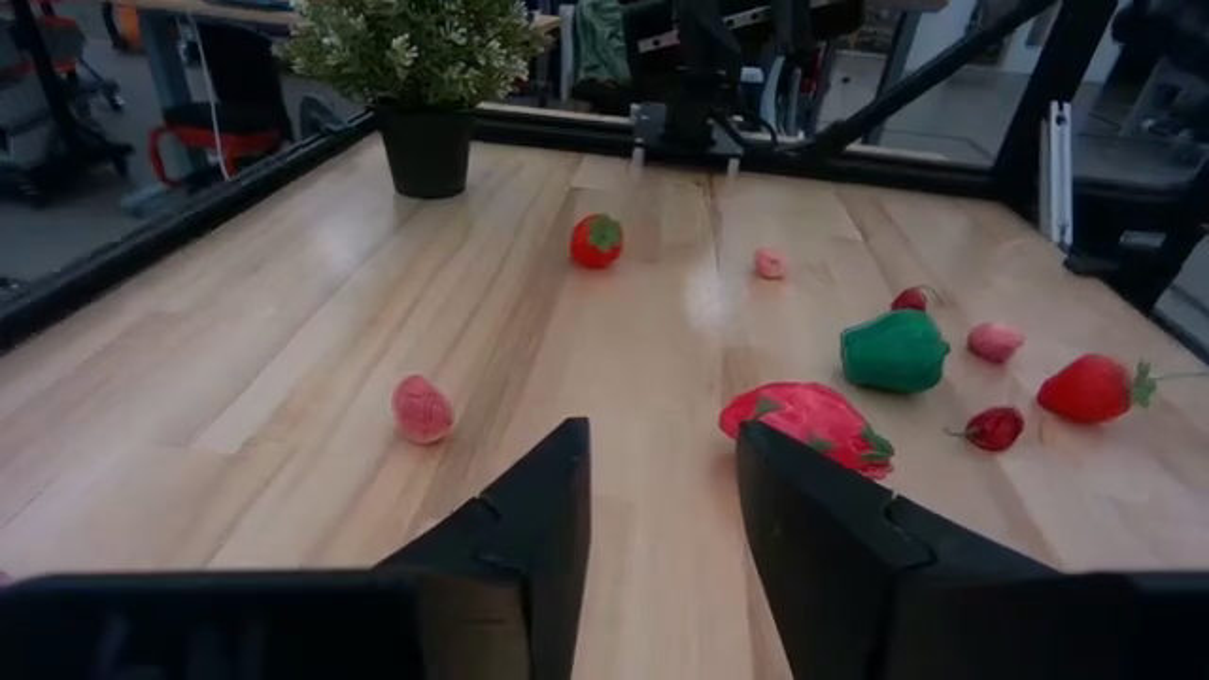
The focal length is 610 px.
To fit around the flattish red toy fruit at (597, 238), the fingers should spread 1.5 inches.
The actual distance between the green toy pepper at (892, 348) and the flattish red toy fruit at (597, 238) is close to 8.4 inches.
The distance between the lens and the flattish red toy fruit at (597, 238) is 17.6 inches.
